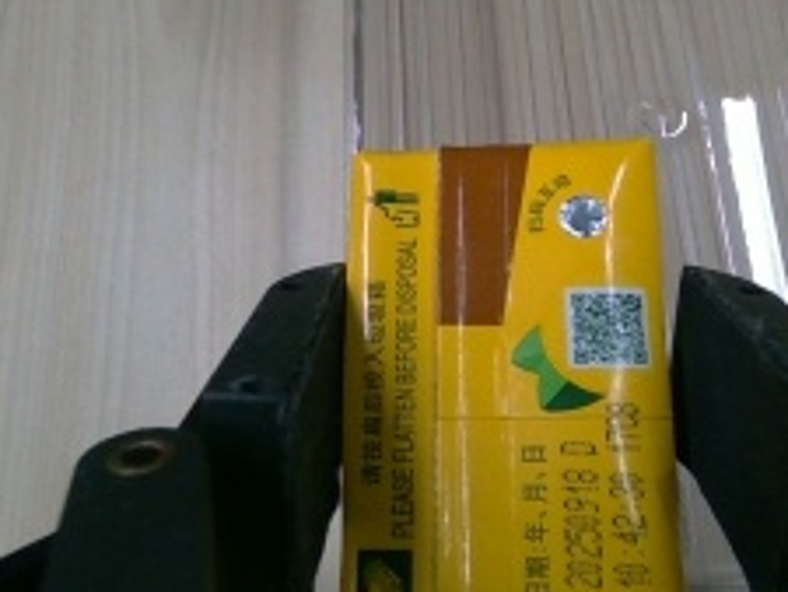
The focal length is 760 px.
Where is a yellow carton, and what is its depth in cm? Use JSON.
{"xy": [509, 408], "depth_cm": 8.9}
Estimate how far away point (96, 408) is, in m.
0.21
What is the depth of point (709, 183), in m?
0.22
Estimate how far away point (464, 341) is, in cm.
9.2
